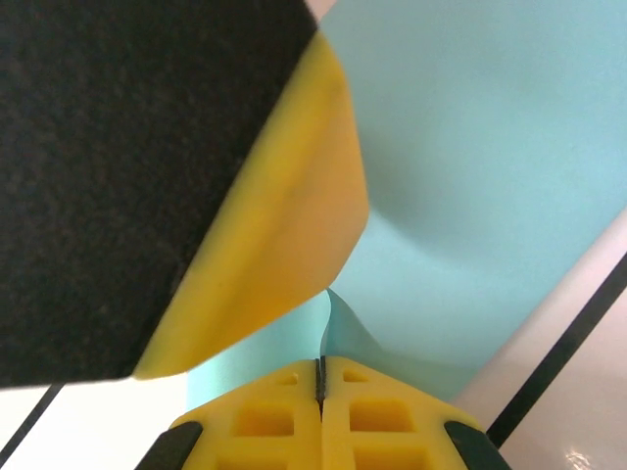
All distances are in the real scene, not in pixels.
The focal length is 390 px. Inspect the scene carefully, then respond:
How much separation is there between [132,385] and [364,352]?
0.069m

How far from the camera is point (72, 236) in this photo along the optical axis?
0.100ft

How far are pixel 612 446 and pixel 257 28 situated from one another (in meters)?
0.100

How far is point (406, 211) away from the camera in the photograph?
99 mm

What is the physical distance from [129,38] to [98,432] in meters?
0.121

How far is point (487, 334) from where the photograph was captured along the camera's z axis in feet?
0.290

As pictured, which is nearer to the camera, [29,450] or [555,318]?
[555,318]

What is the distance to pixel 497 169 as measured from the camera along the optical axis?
9.4cm

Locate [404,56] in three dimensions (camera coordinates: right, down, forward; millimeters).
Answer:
(25, -51, 107)

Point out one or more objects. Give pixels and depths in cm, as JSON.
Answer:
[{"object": "sheet", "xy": [470, 176], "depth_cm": 9.6}]

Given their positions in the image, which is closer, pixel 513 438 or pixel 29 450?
pixel 513 438

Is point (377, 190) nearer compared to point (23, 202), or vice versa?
point (23, 202)

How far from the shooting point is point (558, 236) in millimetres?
88

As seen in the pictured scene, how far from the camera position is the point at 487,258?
0.091 meters

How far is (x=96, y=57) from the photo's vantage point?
0.028m

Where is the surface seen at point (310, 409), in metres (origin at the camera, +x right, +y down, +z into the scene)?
(-0.001, 0.030, 0.067)

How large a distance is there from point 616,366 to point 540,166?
46mm

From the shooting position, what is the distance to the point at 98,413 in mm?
114
